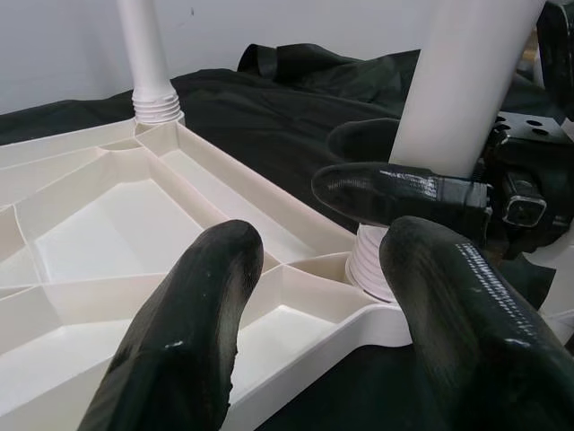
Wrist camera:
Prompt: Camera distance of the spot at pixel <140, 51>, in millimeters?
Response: around 379 mm

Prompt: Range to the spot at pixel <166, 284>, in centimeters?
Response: around 6.9 cm

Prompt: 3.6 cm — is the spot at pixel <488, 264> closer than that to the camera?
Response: nope

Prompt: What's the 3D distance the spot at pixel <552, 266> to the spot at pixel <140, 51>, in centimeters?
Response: around 40.0 cm

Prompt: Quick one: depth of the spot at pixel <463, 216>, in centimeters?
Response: around 15.1 cm

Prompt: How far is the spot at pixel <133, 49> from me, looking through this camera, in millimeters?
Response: around 382 mm

